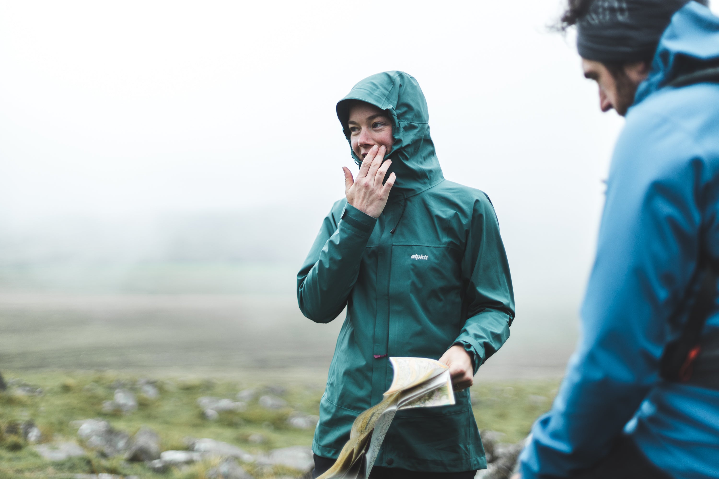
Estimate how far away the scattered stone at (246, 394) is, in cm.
898.4
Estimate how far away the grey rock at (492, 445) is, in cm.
607.4
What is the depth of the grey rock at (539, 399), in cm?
964.8
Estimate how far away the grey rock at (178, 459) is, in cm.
535.2
